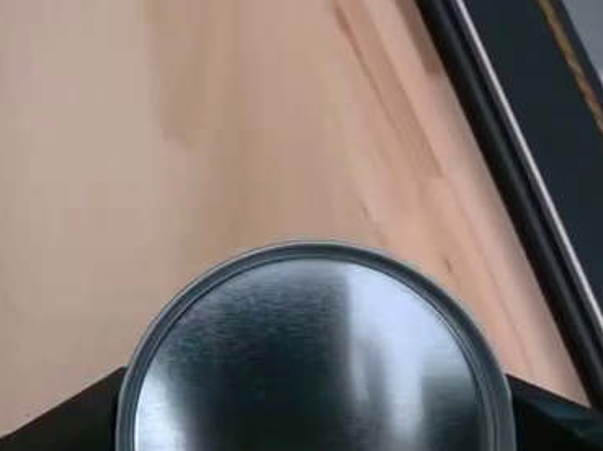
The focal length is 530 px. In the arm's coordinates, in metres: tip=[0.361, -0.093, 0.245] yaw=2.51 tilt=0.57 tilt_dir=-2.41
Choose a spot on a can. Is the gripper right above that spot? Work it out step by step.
Can: pixel (314, 414)
Where the gripper would land: (311, 385)
Gap right in the image ~ -0.003 m
Gap up in the image ~ -0.006 m
Image right, in the arm's axes = (cos(yaw), sin(yaw)) = (cos(2.51), sin(2.51)) = (-0.807, 0.590)
Image up, in the arm's axes = (-sin(yaw), cos(yaw)) = (-0.590, -0.807)
Move = gap right * image right + gap up * image up = -0.003 * (-0.807, 0.590) + (-0.006) * (-0.590, -0.807) = (0.006, 0.003) m
New position = tip + move = (0.361, -0.093) + (0.006, 0.003) = (0.367, -0.090) m
Length of the move = sqrt(0.006**2 + 0.003**2) = 0.007 m
Lined up (within 0.02 m)? 0.007 < 0.02, so yes
